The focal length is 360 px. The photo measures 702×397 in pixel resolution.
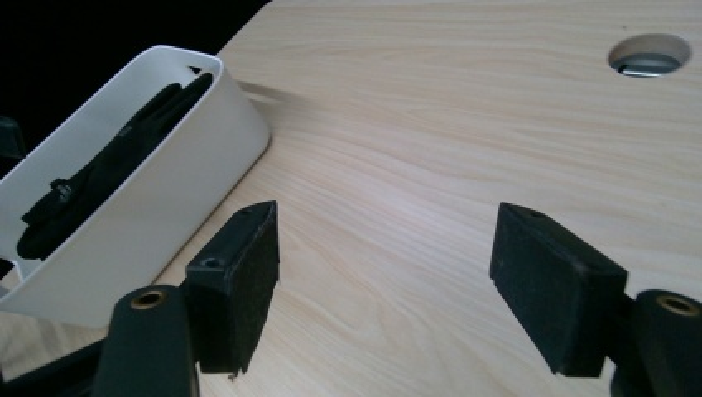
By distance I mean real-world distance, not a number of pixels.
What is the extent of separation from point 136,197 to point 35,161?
8.08 inches

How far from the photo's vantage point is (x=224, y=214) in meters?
0.362

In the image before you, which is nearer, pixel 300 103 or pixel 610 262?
pixel 610 262

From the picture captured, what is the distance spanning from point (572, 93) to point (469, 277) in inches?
6.67

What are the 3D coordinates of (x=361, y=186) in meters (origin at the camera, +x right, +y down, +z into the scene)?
(0.010, -0.012, 0.311)

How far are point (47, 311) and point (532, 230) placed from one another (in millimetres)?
360

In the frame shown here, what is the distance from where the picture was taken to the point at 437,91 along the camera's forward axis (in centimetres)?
33.6

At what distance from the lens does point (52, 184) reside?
331 mm

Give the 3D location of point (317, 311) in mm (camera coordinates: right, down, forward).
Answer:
(-24, 82, 264)

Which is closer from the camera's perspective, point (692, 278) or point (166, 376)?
point (166, 376)

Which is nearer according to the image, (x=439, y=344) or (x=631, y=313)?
(x=631, y=313)

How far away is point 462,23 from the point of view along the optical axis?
377 mm

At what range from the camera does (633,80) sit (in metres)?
0.264

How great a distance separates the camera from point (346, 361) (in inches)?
9.31

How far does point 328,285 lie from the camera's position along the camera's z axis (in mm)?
272

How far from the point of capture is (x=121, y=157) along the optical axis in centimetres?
31.5

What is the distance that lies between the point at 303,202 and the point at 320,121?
0.102m
